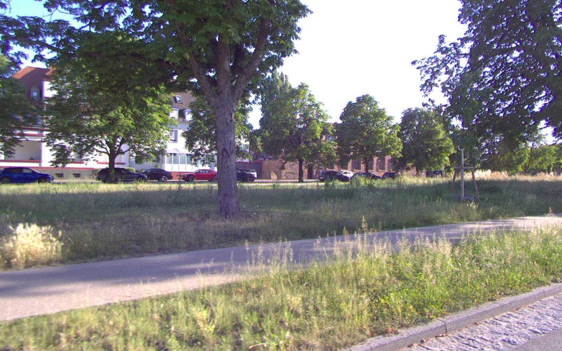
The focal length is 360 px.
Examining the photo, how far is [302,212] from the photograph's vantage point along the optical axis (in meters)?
8.81

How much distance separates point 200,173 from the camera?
4262 cm

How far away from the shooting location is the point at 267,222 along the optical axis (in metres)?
7.61

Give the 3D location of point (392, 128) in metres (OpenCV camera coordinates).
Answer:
(13.36, -5.48, 43.67)

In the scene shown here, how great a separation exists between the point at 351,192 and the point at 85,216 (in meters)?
9.98

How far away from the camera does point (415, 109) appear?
51132 millimetres

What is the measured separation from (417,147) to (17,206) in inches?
1875

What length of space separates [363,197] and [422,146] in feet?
128

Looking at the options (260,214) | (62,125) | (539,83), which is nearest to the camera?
(260,214)

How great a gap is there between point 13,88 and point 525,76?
34262mm

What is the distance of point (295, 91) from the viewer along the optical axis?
127ft

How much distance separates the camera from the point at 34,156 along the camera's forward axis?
37662 millimetres

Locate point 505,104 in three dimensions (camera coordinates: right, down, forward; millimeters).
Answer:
(13913, -4233, 22772)

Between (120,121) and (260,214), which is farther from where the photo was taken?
(120,121)

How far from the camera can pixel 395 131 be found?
168 feet

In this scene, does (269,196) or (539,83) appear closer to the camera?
(269,196)

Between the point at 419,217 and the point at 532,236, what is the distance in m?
3.35

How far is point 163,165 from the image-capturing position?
4496 centimetres

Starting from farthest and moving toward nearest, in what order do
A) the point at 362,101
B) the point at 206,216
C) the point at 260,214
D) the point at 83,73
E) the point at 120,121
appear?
the point at 362,101, the point at 120,121, the point at 83,73, the point at 260,214, the point at 206,216

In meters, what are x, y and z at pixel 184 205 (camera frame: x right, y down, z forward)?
(-2.39, 0.71, 8.79)

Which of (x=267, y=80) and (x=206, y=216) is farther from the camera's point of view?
(x=267, y=80)

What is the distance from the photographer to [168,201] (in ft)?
34.7

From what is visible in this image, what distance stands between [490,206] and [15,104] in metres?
30.7
